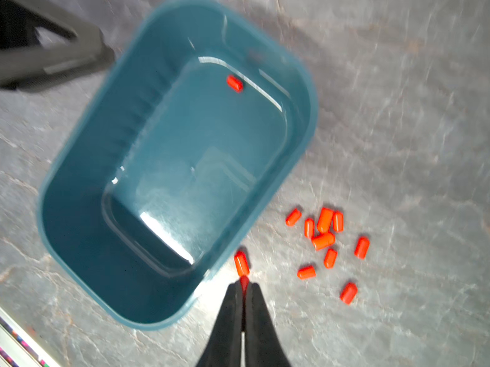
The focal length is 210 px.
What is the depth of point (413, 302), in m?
0.206
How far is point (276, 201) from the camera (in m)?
0.222
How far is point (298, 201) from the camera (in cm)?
21.9
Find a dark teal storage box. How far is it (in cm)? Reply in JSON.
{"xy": [167, 151], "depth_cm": 23.5}
